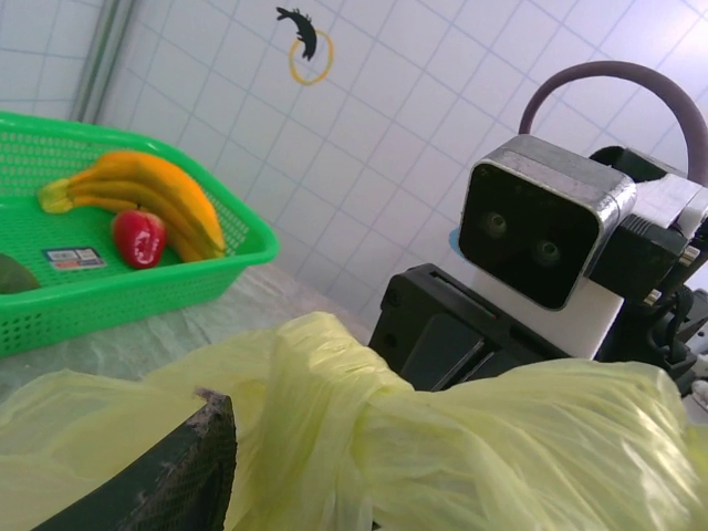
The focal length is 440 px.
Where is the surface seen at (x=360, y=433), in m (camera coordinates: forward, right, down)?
(0.094, 0.002, 0.036)

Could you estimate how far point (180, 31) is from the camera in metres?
0.673

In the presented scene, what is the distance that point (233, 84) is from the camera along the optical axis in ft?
2.263

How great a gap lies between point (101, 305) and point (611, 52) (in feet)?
2.324

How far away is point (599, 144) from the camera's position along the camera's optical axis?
0.644m

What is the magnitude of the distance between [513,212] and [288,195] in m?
0.638

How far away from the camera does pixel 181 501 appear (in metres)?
0.068

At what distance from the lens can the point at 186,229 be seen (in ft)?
1.689

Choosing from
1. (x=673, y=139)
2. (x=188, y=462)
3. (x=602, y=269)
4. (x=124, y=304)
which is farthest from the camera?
(x=673, y=139)

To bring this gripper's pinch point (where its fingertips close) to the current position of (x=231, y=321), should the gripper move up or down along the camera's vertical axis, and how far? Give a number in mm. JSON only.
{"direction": "down", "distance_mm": 32}

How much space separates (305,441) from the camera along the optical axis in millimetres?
102

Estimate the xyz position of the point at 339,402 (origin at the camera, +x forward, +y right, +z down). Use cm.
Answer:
(9.9, -0.3, 3.1)

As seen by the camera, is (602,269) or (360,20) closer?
(602,269)

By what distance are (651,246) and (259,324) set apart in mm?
487

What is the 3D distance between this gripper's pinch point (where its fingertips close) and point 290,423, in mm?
20

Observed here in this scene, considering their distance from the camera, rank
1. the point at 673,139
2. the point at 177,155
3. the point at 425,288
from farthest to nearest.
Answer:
the point at 673,139 > the point at 177,155 > the point at 425,288

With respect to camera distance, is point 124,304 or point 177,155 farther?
point 177,155

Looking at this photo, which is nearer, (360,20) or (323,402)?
(323,402)

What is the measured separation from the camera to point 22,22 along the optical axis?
551 millimetres

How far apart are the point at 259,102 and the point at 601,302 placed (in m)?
0.663

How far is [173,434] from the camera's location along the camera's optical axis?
74 mm

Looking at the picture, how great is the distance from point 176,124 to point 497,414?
76.8 centimetres

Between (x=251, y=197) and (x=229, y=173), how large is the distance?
5.5 centimetres

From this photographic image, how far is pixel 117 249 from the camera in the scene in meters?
0.492

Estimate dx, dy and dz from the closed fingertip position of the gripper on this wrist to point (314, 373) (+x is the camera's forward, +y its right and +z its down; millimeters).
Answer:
(11, -11, -7)

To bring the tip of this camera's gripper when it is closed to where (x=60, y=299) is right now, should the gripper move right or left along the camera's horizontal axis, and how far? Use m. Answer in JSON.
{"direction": "left", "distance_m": 0.202}

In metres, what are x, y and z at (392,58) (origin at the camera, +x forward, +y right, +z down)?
(0.645, 0.059, -0.313)
